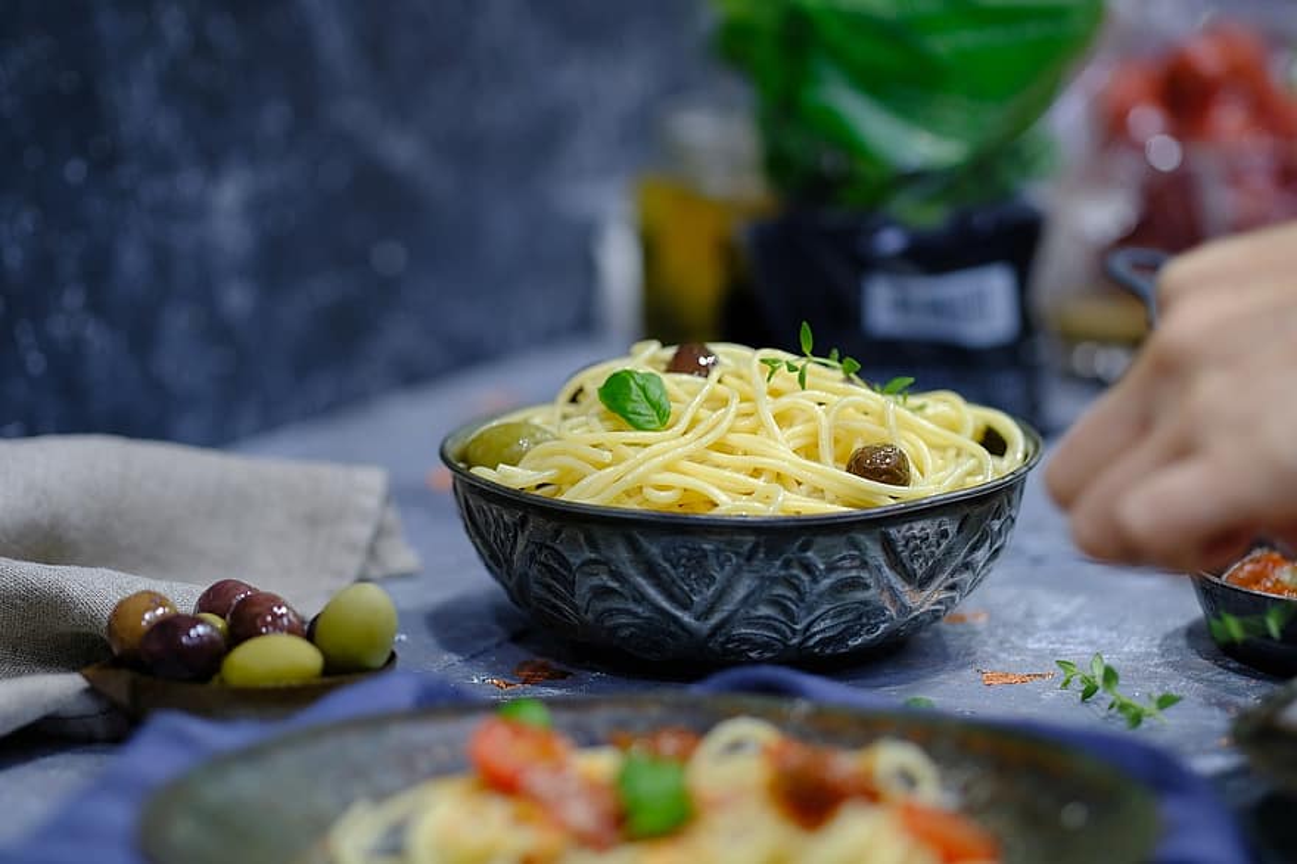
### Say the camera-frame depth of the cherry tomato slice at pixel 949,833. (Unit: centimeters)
47.8

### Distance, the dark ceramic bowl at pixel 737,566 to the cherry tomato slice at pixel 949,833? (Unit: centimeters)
13.3

